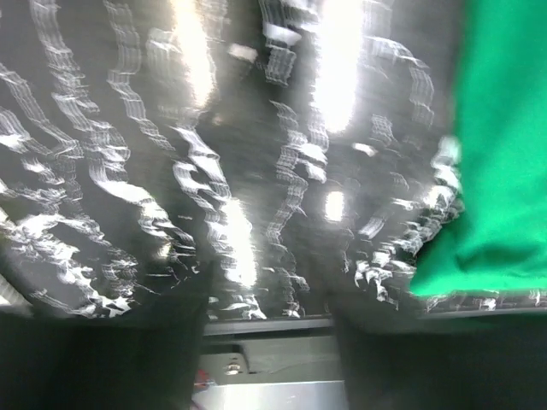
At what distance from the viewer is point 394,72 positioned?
0.17 m

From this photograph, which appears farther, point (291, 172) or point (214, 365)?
point (214, 365)

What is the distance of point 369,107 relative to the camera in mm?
183

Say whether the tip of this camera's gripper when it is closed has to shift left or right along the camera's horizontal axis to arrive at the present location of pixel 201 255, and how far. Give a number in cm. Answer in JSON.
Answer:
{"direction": "left", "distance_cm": 2.6}

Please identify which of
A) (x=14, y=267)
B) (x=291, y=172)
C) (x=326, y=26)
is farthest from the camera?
(x=14, y=267)

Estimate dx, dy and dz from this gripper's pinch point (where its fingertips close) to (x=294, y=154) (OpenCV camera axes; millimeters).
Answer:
(14, -52, 54)

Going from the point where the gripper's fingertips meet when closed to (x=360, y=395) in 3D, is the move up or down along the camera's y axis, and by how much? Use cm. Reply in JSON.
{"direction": "down", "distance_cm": 3.4}

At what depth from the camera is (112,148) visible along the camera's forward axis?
20.0 centimetres

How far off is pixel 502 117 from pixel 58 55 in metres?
0.24

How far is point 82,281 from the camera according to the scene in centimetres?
29.5

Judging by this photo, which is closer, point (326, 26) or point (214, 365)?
point (326, 26)

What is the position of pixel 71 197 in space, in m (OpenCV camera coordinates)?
(-0.140, -0.007, 0.227)

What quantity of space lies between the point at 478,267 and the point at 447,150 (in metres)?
0.11

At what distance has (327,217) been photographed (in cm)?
24.1

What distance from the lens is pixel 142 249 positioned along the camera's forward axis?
265 millimetres

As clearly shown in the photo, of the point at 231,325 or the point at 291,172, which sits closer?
the point at 291,172

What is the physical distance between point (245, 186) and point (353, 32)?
110 millimetres

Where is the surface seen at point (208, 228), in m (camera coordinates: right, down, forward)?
(-0.050, 0.015, 0.248)

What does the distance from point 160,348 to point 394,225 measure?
203 mm

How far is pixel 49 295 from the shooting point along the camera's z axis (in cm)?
31.1

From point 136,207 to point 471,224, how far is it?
241mm

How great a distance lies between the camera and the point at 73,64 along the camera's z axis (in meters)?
0.17

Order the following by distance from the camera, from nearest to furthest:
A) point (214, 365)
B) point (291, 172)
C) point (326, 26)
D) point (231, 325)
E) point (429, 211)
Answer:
point (326, 26) < point (291, 172) < point (429, 211) < point (231, 325) < point (214, 365)

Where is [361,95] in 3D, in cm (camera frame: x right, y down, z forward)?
(4.7, -6.1, 17.8)

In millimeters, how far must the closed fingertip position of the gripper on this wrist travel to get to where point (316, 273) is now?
149

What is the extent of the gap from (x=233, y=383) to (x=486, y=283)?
0.34m

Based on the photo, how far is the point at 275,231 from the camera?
25.1cm
